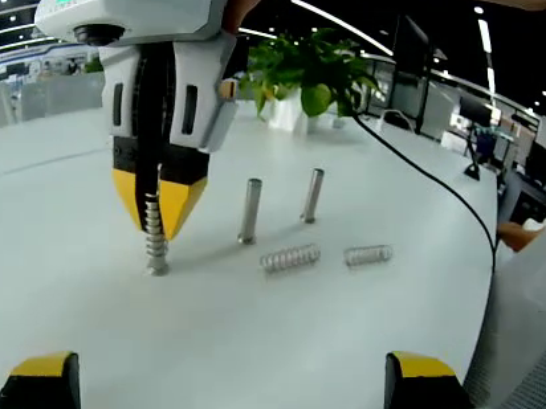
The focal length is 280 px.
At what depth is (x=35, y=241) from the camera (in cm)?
18.9

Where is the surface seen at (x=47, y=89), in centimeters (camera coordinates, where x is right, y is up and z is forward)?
(-80.5, 47.1, 73.0)

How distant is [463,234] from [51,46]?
6.535 meters

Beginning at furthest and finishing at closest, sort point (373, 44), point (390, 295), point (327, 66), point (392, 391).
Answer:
1. point (373, 44)
2. point (327, 66)
3. point (390, 295)
4. point (392, 391)

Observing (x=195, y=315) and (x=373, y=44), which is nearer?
(x=195, y=315)

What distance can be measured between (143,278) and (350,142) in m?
0.722

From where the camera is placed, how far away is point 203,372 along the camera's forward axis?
12.9 centimetres

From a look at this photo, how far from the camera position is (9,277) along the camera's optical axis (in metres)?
0.144

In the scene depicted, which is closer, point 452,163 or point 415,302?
point 415,302

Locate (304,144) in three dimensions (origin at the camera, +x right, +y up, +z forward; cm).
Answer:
(7.4, 13.8, 64.1)

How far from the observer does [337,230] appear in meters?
0.301

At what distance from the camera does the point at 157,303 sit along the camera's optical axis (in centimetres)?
16.7

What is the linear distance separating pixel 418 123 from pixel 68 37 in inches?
82.08

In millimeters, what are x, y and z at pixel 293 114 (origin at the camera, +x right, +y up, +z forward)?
(59, 237, 715)

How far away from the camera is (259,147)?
1.802ft

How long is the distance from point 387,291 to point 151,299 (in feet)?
0.625

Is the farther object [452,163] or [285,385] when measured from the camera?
[452,163]

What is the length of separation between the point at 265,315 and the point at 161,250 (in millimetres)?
86

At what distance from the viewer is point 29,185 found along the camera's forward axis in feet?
0.921

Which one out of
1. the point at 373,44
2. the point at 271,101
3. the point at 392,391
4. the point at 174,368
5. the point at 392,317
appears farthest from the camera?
the point at 373,44

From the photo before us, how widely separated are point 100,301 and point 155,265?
1.94 inches

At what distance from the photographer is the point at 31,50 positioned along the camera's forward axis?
338.4 cm

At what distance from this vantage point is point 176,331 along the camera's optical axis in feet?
0.494
